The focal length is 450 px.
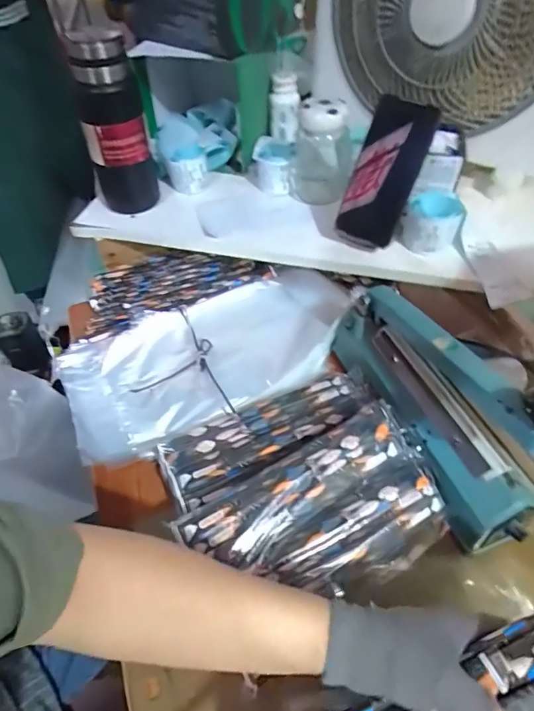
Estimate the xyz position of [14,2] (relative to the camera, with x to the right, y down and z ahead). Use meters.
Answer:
(-0.402, -0.560, 0.716)

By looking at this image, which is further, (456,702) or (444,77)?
(444,77)

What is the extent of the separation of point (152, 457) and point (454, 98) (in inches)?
24.72

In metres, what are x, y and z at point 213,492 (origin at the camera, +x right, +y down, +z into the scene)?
(-0.056, 0.141, 0.465)

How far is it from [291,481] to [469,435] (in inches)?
7.29

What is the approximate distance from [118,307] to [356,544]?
454 mm

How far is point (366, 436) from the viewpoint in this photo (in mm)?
475

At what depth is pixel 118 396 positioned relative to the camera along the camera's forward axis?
23.06 inches

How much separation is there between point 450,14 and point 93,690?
1.112 metres

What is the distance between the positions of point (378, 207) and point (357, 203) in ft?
0.092

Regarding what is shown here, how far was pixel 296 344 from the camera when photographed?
602 millimetres

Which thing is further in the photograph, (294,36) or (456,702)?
(294,36)

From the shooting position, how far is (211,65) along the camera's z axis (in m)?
0.631

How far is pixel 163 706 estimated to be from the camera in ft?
1.260

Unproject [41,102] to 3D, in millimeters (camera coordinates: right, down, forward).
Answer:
(-393, -440, 785)

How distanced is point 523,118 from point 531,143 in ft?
0.133

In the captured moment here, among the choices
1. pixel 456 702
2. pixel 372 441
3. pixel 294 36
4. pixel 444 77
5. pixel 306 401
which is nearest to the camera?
pixel 456 702

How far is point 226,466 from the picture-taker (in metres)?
0.484

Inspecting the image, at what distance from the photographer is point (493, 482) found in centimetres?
42.7

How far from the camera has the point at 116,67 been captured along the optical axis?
0.511 metres

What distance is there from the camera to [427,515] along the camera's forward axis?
1.447ft

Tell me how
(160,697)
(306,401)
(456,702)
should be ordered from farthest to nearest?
(306,401)
(160,697)
(456,702)
